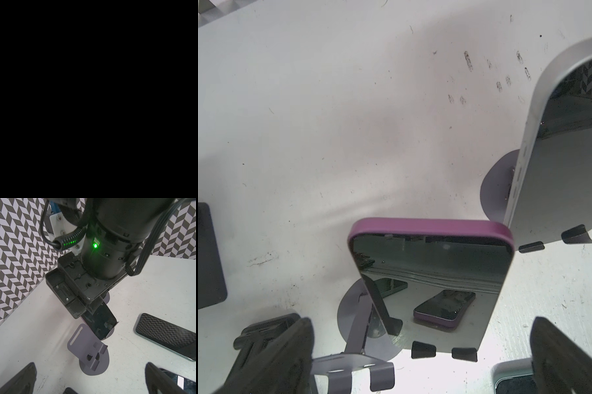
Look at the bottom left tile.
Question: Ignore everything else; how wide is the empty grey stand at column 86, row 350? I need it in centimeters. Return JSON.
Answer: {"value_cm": 6.3}

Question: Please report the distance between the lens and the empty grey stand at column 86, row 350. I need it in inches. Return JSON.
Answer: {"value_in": 9.3}

